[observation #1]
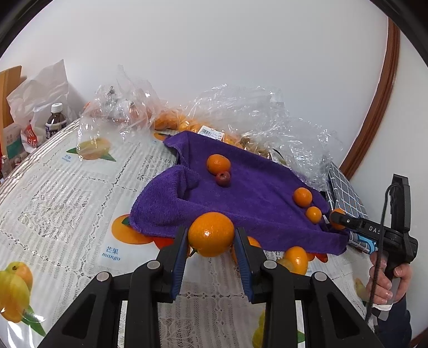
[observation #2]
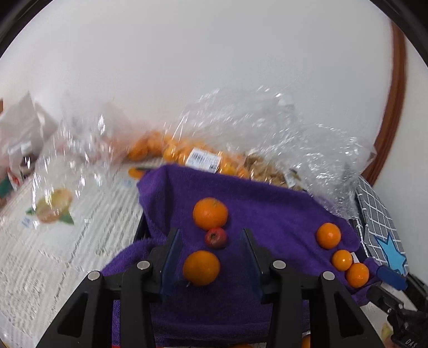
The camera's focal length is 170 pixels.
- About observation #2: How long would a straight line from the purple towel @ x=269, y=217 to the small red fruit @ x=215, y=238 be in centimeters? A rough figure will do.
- about 11 cm
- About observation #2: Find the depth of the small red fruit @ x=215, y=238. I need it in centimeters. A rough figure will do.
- about 17 cm
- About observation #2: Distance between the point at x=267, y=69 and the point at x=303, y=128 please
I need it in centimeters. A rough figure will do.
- about 17 cm
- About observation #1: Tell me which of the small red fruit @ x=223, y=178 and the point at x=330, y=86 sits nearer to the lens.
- the small red fruit @ x=223, y=178
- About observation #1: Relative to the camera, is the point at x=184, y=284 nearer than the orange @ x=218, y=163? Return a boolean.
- true
